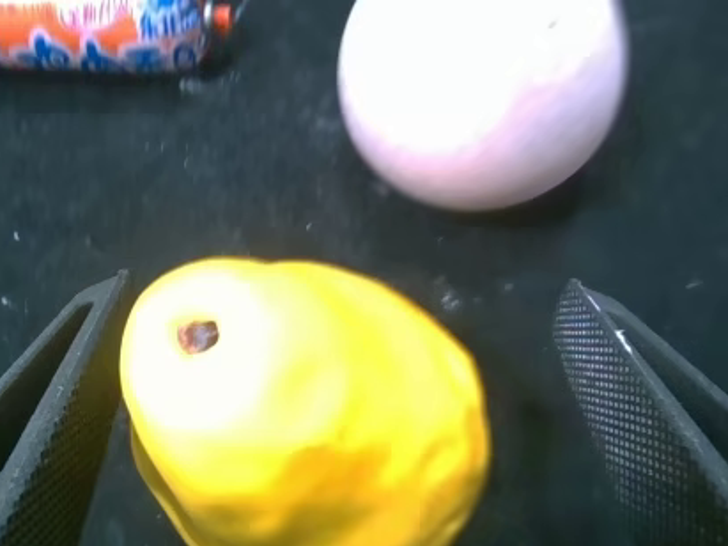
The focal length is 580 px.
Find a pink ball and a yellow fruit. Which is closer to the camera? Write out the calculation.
Pink ball: at (480, 80), depth: about 12.2 cm
Yellow fruit: at (300, 387), depth: about 7.2 cm
Compare the depths: 7.2 < 12.2
Closer: yellow fruit
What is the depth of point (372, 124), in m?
0.138
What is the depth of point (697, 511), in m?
0.079
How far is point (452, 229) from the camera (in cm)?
15.9
